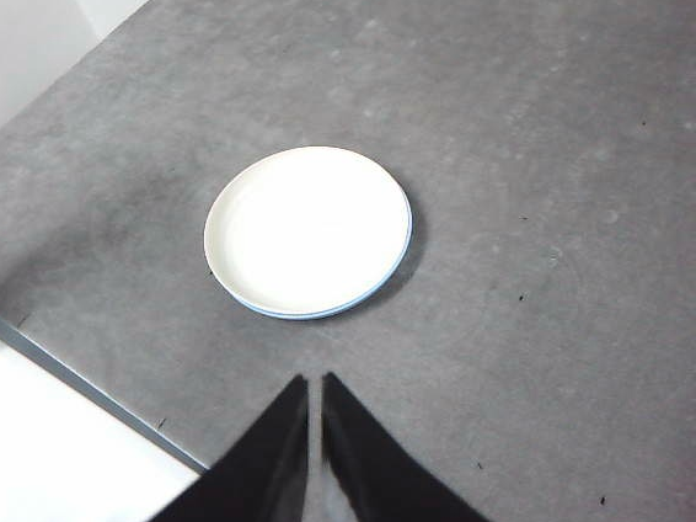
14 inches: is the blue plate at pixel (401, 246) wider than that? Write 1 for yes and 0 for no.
0
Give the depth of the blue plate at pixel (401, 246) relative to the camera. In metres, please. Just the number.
0.503
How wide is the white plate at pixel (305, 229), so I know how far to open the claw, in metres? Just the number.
0.197
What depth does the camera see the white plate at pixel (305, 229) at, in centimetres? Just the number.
56.0
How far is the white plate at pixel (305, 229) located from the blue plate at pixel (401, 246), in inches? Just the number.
4.2
